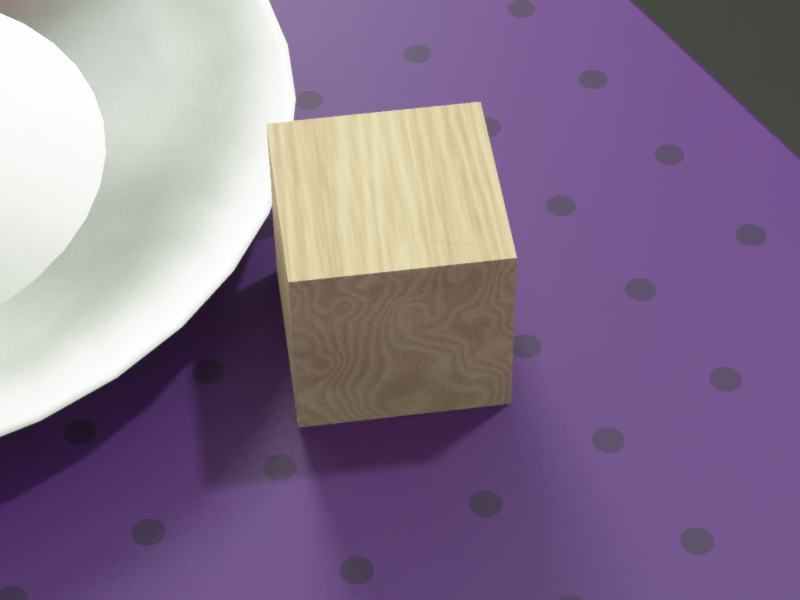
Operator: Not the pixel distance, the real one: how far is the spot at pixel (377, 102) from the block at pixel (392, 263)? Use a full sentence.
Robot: The actual distance between the spot at pixel (377, 102) and the block at pixel (392, 263) is close to 12.4 cm.
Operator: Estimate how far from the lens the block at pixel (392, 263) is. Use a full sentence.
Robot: The distance between the lens and the block at pixel (392, 263) is 53.1 cm.
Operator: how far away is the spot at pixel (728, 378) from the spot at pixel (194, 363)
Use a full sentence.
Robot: As the crow flies, the spot at pixel (194, 363) to the spot at pixel (728, 378) is 13.5 cm.
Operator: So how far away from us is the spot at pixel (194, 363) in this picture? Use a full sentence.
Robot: The estimated depth of the spot at pixel (194, 363) from the camera is 58.1 cm.
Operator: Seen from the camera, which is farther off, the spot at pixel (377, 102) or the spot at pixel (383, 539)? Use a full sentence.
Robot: Of the spot at pixel (377, 102) and the spot at pixel (383, 539), the more remote from the camera is the spot at pixel (377, 102).
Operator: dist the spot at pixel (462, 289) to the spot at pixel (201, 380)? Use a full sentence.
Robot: Measured point to point, the spot at pixel (462, 289) and the spot at pixel (201, 380) are 7.9 cm apart.
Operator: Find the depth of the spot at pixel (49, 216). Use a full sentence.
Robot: From where the picture was taken, the spot at pixel (49, 216) is about 61.1 cm away.
